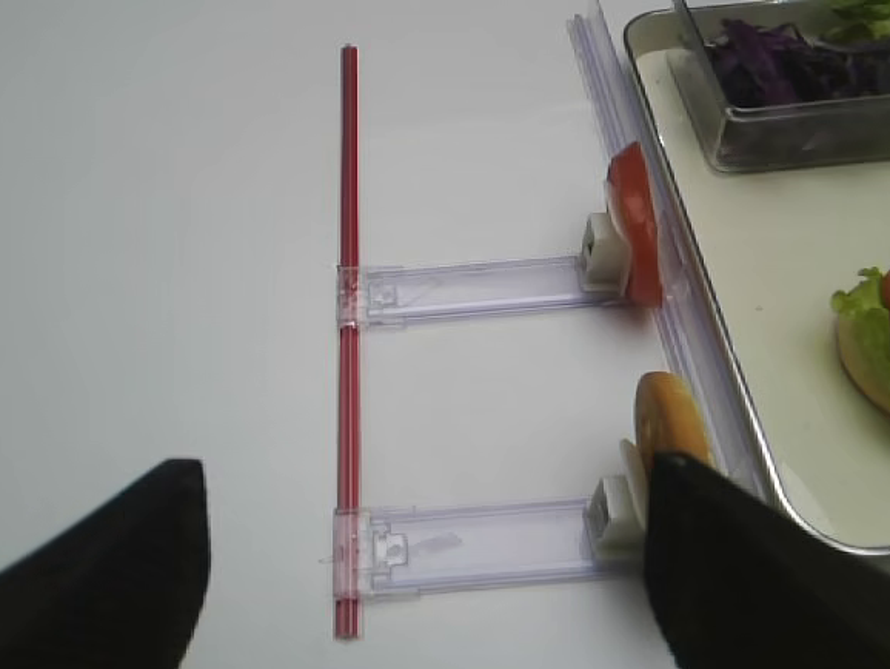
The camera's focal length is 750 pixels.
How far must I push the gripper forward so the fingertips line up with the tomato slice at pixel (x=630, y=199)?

The approach-axis offset between the TCP and the tomato slice at pixel (x=630, y=199) is 10in.

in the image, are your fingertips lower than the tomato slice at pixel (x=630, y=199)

Yes.

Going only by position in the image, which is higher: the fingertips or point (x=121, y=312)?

Point (x=121, y=312) is higher in the image.

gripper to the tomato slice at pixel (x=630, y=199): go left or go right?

To grasp the tomato slice at pixel (x=630, y=199), the jaws have to slide right.

